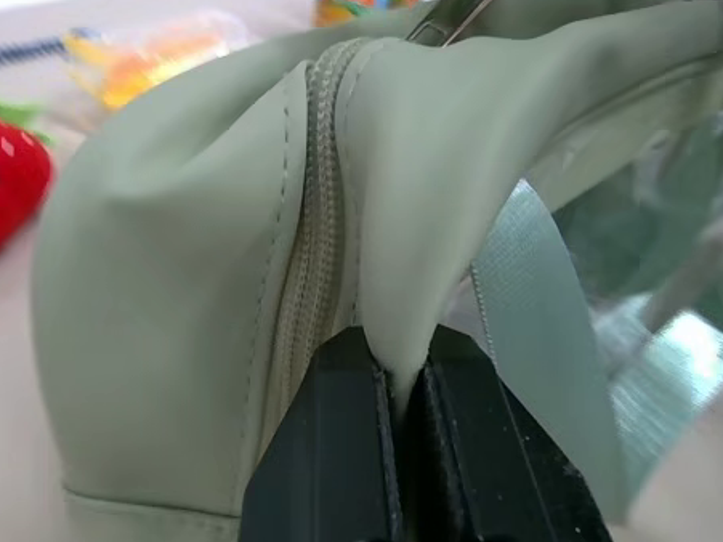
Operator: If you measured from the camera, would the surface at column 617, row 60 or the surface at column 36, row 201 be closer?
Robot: surface at column 617, row 60
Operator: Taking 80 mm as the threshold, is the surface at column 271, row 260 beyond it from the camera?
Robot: Yes.
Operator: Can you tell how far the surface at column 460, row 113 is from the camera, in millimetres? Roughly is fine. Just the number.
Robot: 92
